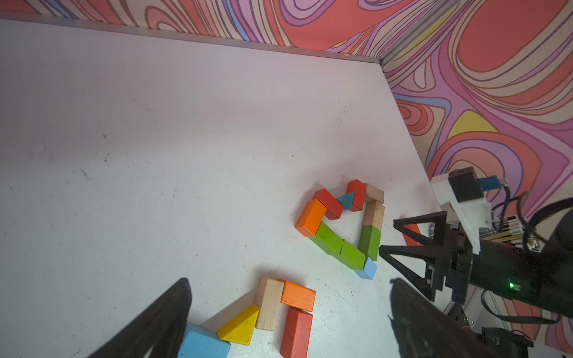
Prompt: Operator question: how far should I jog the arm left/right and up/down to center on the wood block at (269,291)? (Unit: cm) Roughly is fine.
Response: 3 cm to the left and 19 cm down to line up with the wood block at (269,291).

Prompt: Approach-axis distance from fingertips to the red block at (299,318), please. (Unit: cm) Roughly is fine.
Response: I'd say 12 cm.

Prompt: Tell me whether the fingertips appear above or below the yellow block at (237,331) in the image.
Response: In the image, the fingertips are above the yellow block at (237,331).

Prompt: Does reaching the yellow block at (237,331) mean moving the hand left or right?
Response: left

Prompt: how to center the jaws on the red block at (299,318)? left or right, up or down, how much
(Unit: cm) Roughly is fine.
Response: Slide 2 cm to the right and 23 cm down.

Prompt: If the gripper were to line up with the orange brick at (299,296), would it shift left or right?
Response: Right.

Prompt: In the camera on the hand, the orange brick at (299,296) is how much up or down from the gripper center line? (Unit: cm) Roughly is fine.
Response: It's 21 cm down.

